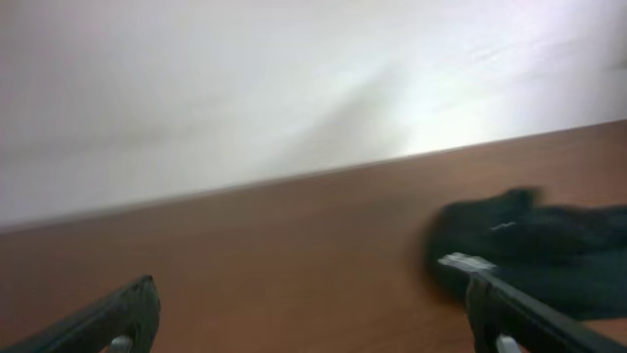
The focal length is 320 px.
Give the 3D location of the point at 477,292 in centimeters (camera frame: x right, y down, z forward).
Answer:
(4.6, 3.3, 8.9)

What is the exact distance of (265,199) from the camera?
588 mm

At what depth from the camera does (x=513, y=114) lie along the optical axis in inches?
28.60

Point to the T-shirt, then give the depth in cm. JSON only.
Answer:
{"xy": [544, 256], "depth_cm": 38.2}

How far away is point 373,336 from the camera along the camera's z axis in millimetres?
304

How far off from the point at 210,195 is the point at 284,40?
0.322 m

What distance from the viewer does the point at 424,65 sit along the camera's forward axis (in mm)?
633

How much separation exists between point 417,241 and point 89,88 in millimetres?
564

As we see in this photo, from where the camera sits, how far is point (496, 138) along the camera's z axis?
0.741 m

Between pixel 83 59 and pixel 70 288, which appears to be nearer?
pixel 70 288

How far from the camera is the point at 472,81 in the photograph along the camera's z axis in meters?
0.671

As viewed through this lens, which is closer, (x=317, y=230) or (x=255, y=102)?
(x=317, y=230)

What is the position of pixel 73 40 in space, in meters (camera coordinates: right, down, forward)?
(-0.372, -0.211, 0.486)

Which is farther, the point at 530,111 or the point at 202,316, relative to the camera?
the point at 530,111

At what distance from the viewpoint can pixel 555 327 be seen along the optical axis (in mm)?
63

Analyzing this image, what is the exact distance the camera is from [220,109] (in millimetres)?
576

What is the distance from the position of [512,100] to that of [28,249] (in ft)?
3.198

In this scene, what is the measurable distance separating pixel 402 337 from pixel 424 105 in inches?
19.59
